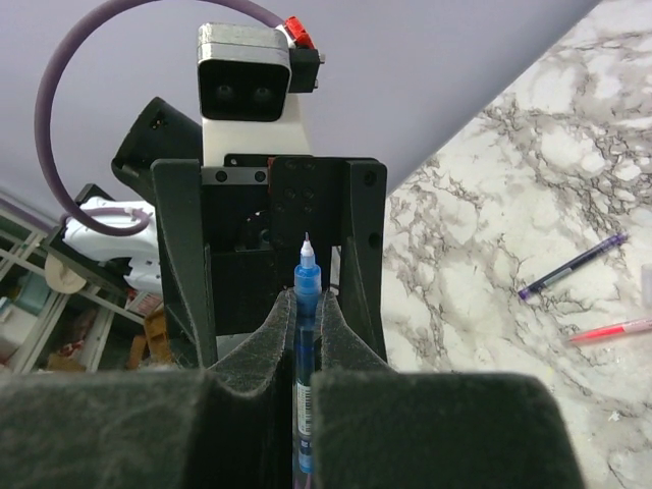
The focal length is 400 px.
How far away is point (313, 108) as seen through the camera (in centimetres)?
67.0

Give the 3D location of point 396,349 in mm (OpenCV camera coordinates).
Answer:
(89, 135, 526)

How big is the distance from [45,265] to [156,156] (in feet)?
7.88

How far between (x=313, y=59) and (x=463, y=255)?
1.337ft

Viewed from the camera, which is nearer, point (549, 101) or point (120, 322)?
point (549, 101)

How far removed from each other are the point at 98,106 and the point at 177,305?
1.761ft

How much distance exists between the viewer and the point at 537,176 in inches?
20.35

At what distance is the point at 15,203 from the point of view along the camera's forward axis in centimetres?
64.1

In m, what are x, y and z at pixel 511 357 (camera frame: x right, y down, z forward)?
(0.191, 0.114, 0.414)

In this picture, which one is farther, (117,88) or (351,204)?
(117,88)

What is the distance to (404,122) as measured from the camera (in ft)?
2.35

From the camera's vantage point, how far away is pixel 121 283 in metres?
0.51

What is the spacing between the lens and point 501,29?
659 millimetres

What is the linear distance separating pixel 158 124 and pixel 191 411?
0.835 feet

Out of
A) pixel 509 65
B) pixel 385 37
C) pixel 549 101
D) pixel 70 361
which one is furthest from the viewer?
pixel 70 361

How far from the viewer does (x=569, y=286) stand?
410 mm

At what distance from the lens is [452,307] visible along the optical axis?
1.639ft
